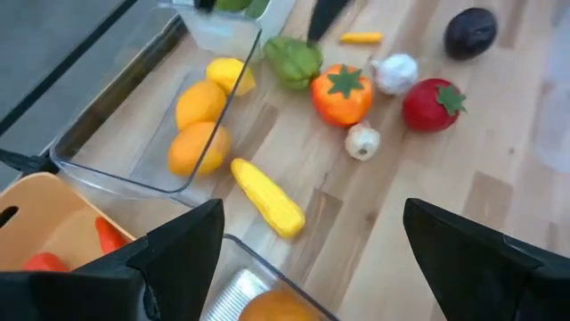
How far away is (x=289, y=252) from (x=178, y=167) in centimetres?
16.3

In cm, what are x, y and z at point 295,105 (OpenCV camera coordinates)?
(1.1, -8.4, 42.0)

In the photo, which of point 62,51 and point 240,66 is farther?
point 62,51

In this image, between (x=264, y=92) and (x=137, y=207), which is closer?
(x=137, y=207)

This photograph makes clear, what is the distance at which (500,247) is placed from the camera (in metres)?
0.067

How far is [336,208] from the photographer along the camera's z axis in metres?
0.356

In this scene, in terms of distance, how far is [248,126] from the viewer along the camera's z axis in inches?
16.13

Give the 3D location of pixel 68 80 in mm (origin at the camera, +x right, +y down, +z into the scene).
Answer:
(-1220, -461, 1586)

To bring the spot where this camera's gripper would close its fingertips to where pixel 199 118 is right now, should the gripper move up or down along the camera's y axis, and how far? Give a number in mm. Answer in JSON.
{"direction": "up", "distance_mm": 76}

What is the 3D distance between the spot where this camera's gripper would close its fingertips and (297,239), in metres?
0.244

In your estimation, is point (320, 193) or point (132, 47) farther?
point (132, 47)

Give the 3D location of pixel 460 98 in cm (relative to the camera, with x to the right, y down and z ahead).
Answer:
(20.9, -7.9, 34.6)

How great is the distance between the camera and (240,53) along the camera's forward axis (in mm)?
446

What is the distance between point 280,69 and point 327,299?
293mm

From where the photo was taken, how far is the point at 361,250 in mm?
335

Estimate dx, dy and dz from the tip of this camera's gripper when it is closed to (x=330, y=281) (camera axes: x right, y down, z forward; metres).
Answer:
(0.038, 0.113, 0.213)

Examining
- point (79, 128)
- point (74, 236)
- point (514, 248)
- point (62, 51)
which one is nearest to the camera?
point (514, 248)

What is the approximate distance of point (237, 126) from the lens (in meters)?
0.411

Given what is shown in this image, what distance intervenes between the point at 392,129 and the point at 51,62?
2031mm

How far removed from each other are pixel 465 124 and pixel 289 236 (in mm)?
289

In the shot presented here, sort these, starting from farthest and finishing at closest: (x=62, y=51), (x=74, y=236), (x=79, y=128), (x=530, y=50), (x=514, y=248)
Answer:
(x=62, y=51) > (x=530, y=50) > (x=79, y=128) > (x=74, y=236) > (x=514, y=248)

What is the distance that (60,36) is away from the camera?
5.685 ft

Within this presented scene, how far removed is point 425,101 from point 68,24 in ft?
7.324

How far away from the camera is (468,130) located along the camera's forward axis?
39.3 centimetres

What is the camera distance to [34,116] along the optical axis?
1501mm

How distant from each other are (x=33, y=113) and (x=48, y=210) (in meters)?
1.617

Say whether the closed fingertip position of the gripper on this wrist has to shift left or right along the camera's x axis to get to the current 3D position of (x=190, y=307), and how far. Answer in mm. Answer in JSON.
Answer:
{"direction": "left", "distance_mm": 37}
